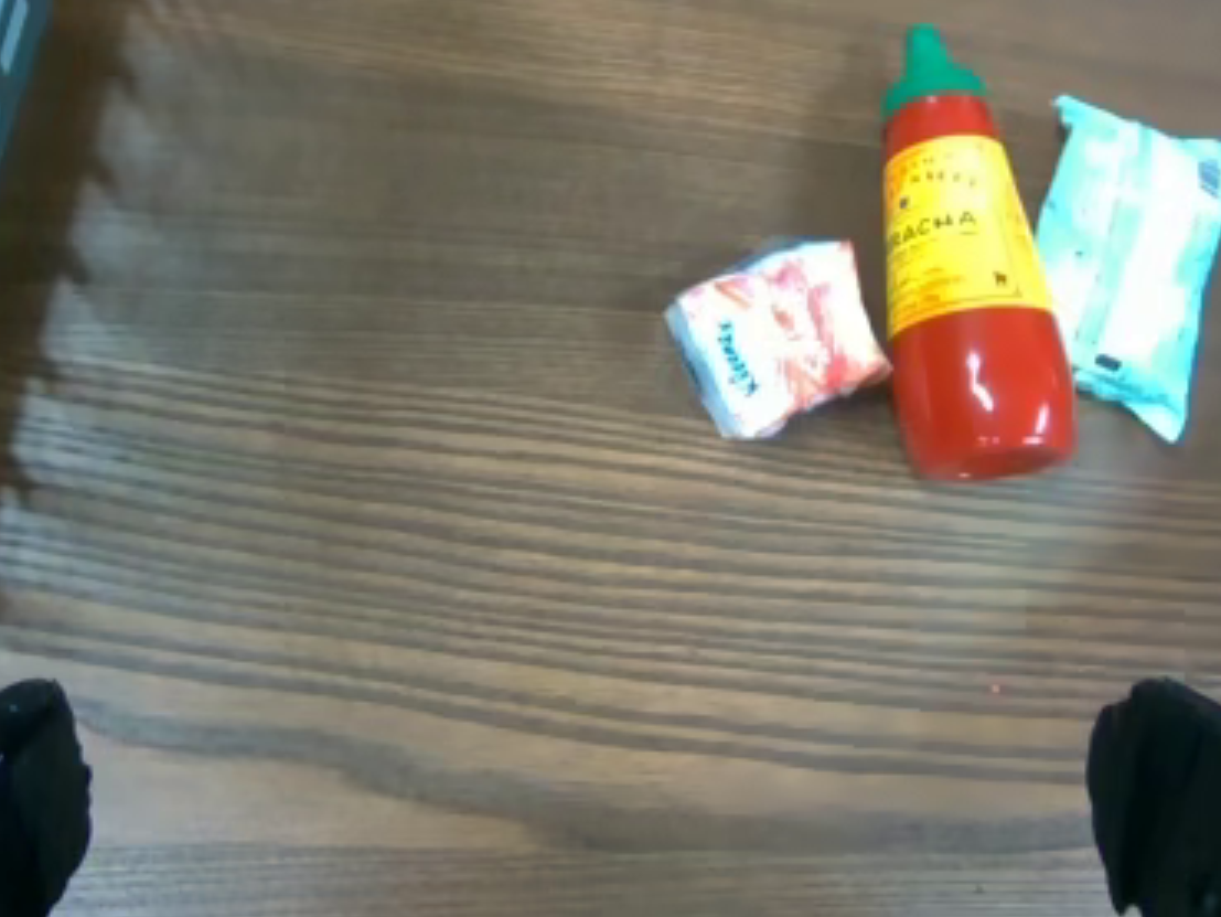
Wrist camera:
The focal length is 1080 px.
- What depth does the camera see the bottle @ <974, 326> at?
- ~36.4cm
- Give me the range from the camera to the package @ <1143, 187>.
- ~41.6cm
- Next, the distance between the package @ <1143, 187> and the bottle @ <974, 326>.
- ~11.3cm
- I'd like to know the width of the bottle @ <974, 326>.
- ~5.0cm
